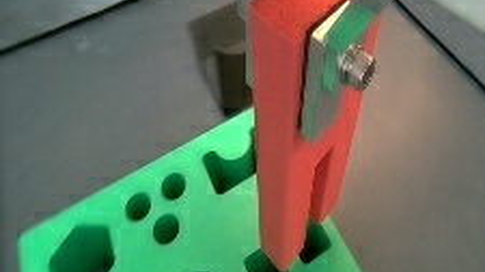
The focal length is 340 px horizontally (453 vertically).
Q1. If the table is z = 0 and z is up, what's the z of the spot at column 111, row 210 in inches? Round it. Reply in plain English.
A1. Its height is 2 in.

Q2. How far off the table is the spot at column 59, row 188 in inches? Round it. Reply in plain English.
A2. Its height is 0 in.

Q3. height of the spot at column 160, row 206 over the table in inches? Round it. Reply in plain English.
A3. It's 2 in up.

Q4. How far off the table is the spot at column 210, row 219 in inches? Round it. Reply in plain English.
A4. Its height is 2 in.

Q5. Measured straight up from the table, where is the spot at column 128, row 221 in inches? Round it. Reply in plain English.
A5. It's 2 in up.

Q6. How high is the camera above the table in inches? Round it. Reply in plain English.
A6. The camera is at 12 in.

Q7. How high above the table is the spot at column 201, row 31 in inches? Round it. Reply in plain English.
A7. Its height is 1 in.

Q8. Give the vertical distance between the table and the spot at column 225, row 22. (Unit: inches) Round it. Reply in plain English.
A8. Its height is 1 in.

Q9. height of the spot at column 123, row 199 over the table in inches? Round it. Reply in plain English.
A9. Its height is 2 in.

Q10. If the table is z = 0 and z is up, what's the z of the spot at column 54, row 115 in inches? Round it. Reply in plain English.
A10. Its height is 0 in.

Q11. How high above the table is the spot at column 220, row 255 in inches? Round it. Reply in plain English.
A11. It's 2 in up.

